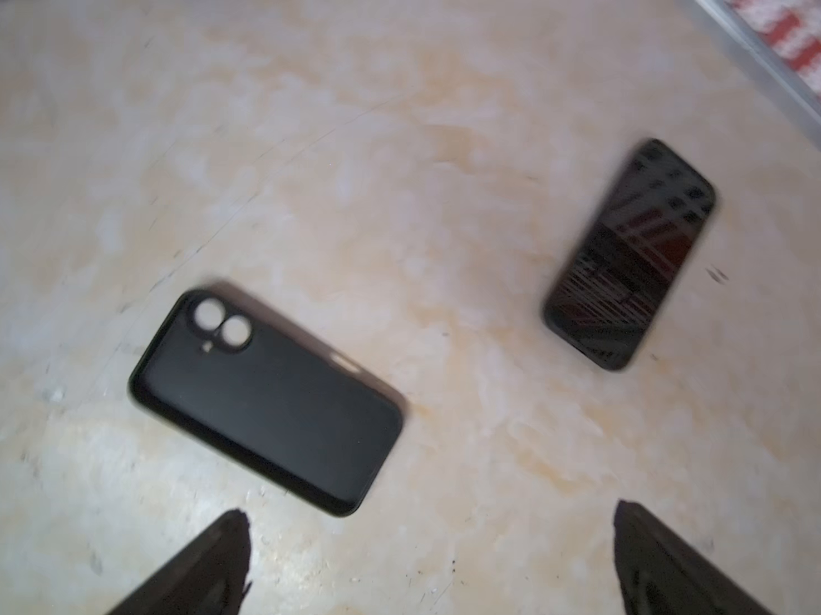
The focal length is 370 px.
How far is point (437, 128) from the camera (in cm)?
25.1
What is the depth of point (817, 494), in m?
0.295
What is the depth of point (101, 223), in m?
0.219
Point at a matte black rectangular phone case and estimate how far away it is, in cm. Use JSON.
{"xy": [281, 406], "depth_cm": 23.1}
